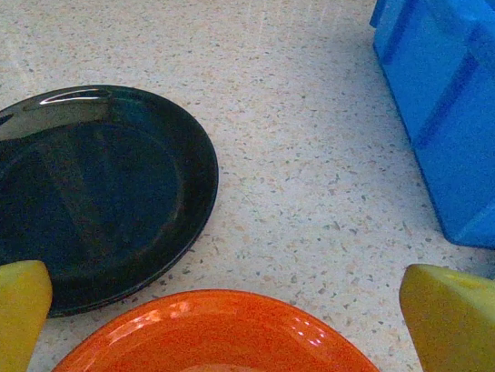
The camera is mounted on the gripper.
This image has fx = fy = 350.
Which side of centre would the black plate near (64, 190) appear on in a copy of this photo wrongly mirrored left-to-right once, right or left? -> right
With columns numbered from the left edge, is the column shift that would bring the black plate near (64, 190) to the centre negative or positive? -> positive
